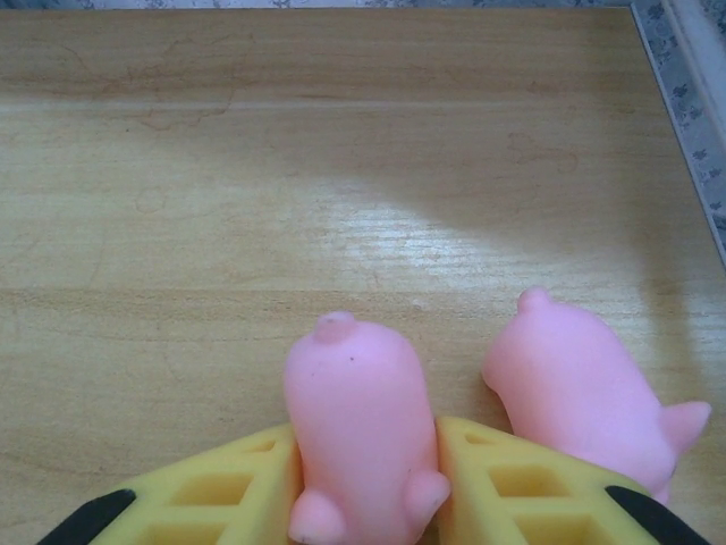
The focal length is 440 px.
Depth to the point at (438, 41), please.
[A] 0.165 meters
[B] 0.084 meters
A
Can you tell how far the light wooden shelf @ (340, 170) is from the camera?
[A] 0.075 meters
[B] 0.140 meters
[C] 0.260 meters
B
Between the point at (360, 294) and the light wooden shelf @ (340, 170), what's the distance?
[A] 0.043 meters
[B] 0.029 meters
A
How distant is the point at (321, 60) from the point at (404, 52)?
[A] 0.051 meters
[B] 0.018 meters
[C] 0.085 meters
[D] 0.031 meters
D
distance from camera to the point at (393, 60)?
[A] 0.161 meters
[B] 0.049 meters
[C] 0.108 meters
[D] 0.073 meters
A
